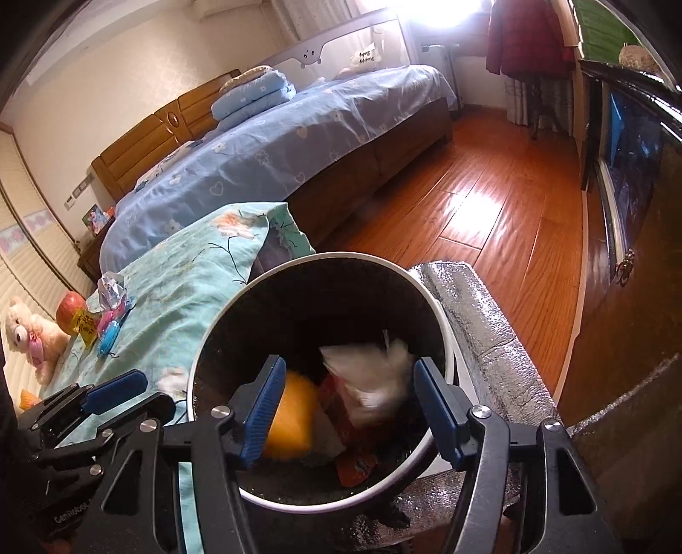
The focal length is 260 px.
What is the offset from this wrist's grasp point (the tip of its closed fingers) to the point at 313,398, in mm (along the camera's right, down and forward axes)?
(-31, 56, 88)

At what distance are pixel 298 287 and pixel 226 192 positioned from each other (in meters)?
0.490

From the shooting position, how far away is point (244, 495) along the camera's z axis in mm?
110

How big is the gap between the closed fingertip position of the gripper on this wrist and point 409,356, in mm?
114

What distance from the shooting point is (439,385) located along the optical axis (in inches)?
3.64

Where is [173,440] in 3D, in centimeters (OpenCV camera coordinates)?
(-5.6, 4.7, 6.1)

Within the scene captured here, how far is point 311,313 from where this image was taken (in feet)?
0.838

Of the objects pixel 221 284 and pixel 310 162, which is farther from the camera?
pixel 310 162

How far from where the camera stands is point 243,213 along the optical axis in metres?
0.345

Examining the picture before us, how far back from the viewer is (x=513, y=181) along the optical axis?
944 mm

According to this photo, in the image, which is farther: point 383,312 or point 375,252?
point 375,252

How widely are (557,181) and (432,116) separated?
0.727m

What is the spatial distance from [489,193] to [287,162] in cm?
81.8

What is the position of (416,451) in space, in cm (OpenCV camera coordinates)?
(3.5, 7.9, 11.0)

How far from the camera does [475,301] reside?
1.331 ft

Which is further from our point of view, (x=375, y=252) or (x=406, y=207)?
(x=406, y=207)

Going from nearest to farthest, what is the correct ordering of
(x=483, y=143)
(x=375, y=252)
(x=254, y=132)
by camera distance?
(x=254, y=132)
(x=375, y=252)
(x=483, y=143)

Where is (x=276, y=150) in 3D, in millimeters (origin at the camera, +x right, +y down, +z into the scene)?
(-192, -393, 631)

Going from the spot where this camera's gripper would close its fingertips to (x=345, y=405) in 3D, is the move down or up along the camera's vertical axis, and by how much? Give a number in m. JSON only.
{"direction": "down", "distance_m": 0.058}

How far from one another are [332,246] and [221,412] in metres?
0.923

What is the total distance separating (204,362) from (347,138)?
0.836 m

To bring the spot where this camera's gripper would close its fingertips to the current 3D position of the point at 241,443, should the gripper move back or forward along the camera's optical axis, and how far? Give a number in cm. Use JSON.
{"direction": "back", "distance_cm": 6.3}

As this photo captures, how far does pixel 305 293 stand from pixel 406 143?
1096 mm

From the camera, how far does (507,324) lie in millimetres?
356

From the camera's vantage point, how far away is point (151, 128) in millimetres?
1533

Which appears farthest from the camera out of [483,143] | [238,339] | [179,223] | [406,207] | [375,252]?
[483,143]

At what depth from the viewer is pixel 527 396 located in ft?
0.913
